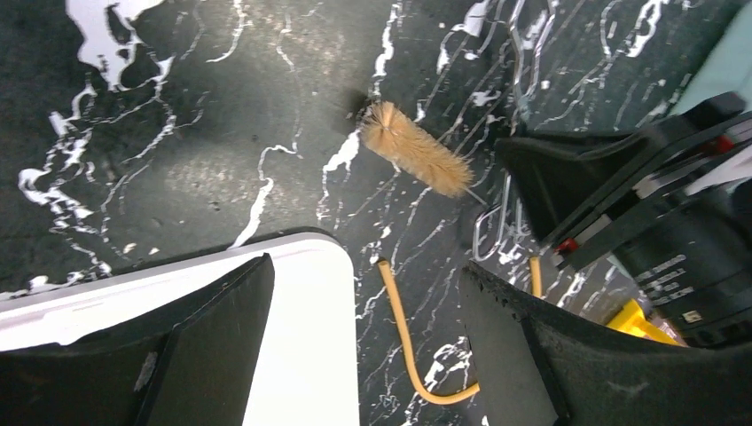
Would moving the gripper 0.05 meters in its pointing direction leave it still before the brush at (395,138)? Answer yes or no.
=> Yes.
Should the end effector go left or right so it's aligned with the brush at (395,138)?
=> Right.
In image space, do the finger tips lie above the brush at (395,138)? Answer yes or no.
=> No.
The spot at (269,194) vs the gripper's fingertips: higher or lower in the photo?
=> Higher.
